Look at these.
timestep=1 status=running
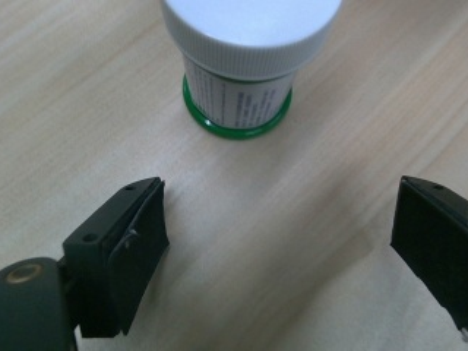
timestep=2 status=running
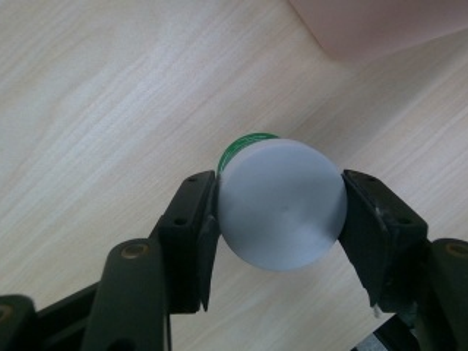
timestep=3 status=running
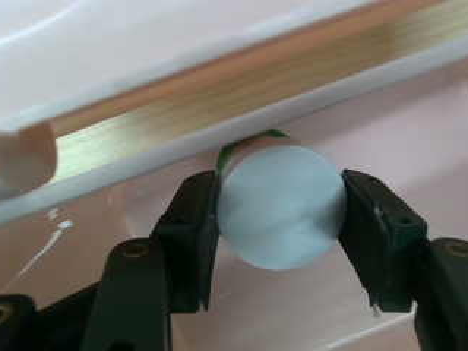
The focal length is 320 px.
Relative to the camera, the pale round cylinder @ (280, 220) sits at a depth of 9.3 centimeters.
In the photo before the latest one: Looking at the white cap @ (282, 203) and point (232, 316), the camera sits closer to the white cap @ (282, 203).
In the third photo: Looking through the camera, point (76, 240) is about 17.4 centimeters away.
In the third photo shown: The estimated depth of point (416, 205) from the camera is 18.0 centimeters.
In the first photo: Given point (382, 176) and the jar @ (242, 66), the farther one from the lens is point (382, 176).
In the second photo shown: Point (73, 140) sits 17.9 centimeters from the camera.
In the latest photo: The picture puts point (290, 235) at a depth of 9.4 centimeters.
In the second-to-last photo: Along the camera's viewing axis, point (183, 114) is 18.1 centimeters out.
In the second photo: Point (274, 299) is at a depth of 20.8 centimeters.
